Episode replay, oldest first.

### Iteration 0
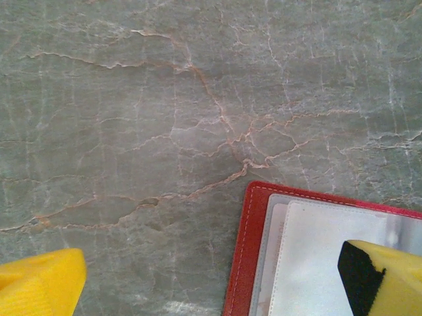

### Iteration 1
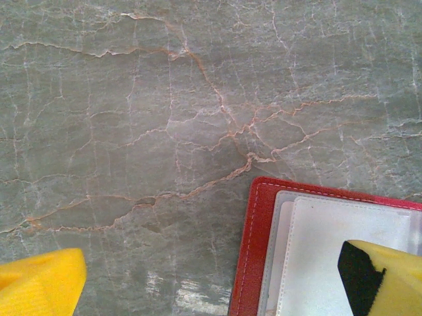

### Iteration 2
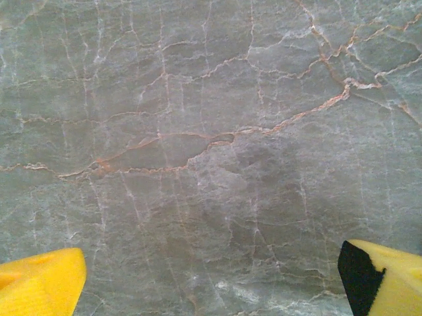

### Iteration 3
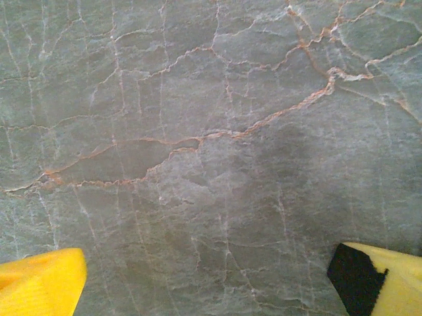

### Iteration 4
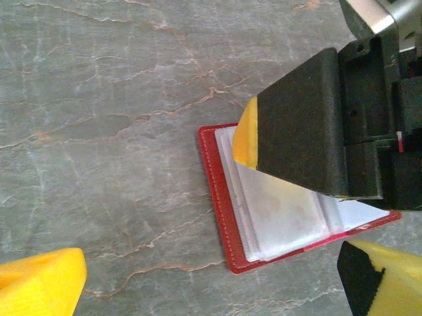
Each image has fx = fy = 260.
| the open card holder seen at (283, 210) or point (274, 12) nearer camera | The open card holder seen at (283, 210). |
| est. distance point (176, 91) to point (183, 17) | 7 cm. |
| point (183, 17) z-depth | 21 cm. |
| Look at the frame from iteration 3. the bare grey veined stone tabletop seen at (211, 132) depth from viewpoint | 10 cm. |
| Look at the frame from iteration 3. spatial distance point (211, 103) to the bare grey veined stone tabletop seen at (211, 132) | 1 cm. |
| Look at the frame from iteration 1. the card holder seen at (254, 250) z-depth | 13 cm. |
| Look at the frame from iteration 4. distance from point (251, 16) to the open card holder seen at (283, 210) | 17 cm. |
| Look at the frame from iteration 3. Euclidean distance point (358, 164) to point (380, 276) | 4 cm. |
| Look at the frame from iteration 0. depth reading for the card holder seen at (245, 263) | 14 cm. |
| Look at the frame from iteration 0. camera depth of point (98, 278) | 15 cm. |
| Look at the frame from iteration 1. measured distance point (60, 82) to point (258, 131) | 11 cm. |
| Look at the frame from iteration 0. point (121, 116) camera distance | 15 cm. |
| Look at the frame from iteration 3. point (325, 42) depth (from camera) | 9 cm. |
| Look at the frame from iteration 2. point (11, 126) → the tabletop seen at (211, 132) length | 12 cm. |
